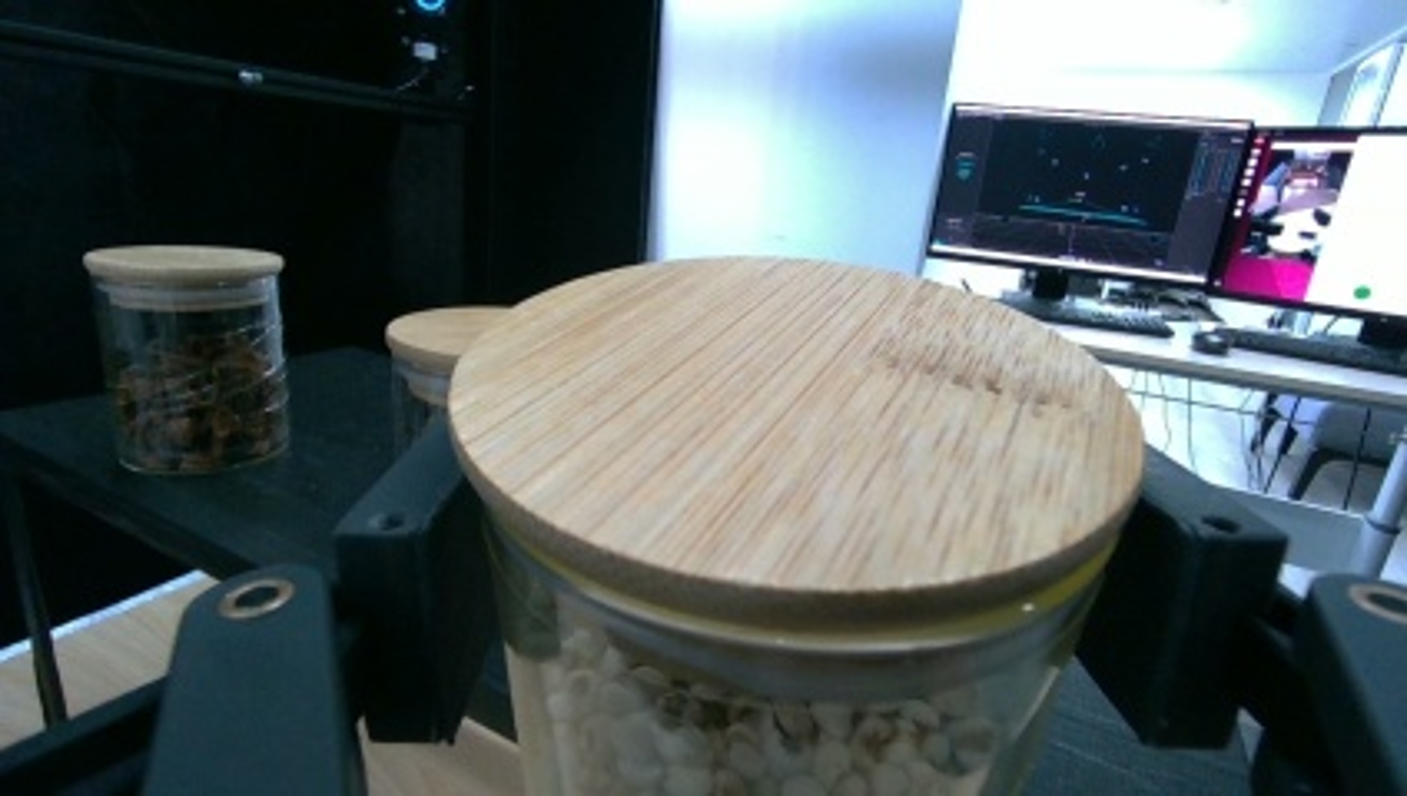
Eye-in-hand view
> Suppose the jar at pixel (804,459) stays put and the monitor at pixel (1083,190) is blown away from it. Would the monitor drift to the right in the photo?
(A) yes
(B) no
A
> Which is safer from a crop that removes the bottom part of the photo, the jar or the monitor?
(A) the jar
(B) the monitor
B
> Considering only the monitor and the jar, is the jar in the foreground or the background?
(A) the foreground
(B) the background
A
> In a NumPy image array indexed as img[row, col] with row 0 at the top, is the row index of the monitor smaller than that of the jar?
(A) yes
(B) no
A
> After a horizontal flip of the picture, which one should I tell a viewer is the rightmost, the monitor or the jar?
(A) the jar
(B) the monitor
A
